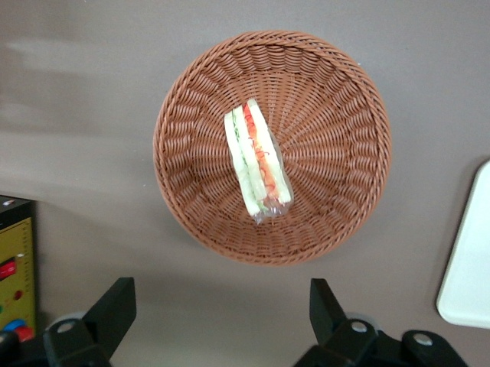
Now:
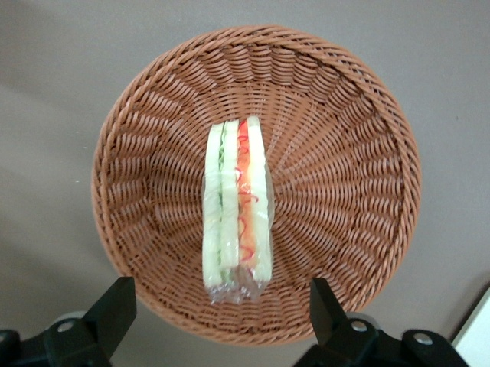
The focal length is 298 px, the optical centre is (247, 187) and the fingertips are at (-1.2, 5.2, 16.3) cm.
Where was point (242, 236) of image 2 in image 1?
[265, 179]
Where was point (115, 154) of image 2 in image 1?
[166, 155]
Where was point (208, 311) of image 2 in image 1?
[262, 247]
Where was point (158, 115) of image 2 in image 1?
[186, 120]
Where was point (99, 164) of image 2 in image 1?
[158, 164]
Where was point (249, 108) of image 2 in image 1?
[247, 94]
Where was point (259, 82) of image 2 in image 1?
[248, 73]
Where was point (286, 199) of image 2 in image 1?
[293, 151]
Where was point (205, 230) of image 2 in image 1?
[240, 182]
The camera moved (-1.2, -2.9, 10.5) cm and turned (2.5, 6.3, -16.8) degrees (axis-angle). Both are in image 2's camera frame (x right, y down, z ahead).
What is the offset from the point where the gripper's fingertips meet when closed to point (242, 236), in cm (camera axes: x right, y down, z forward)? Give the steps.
In image 1: (265, 179)
Lens distortion: small
Without the rotation = (265, 179) rotated by (-2.5, -6.3, 16.8) degrees = (232, 193)
Parallax in y = 193 − 236 = -43 px
Pixels from centre = 193 − 187 = 6 px
Depth = (focal length × move down − pixels from centre × move ahead) / parallax = (298 × (-2.9) − 6 × 10.5) / (-43) = (-864.2 − 63) / (-43) = -927.2 / (-43) = 21.6 cm
Right of the camera = (x − centre x) × depth / focal length = (242 − 247) × 21.6 / 298 = -0.4 cm
Down from the camera = (y − centre y) × depth / focal length = (236 − 187) × 21.6 / 298 = 3.6 cm
From the fingertips = (right, down, depth) − fingertips = (-0.4, 3.6, 21.6) − (-1.2, 5.2, 16.3) = (0.8, -1.6, 5.3) cm
Between the fingers? no
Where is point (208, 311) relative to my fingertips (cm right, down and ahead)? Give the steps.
In image 1: (262, 247)
Lens distortion: small
Without the rotation = (262, 247) rotated by (-2.5, -6.3, 16.8) degrees = (209, 258)
Parallax in y = 258 − 311 = -53 px
Pixels from centre = 258 − 187 = 71 px
Depth = (focal length × move down − pixels from centre × move ahead) / parallax = (298 × (-2.9) − 71 × 10.5) / (-53) = (-864.2 − 745.5) / (-53) = -1609.7 / (-53) = 30.4 cm
Right of the camera ≈ -3.9 cm
Down from the camera ≈ 12.8 cm
From the fingertips = (right, down, depth) − fingertips = (-3.9, 12.8, 30.4) − (-1.2, 5.2, 16.3) = (-2.7, 7.6, 14.1) cm
Between the fingers? no
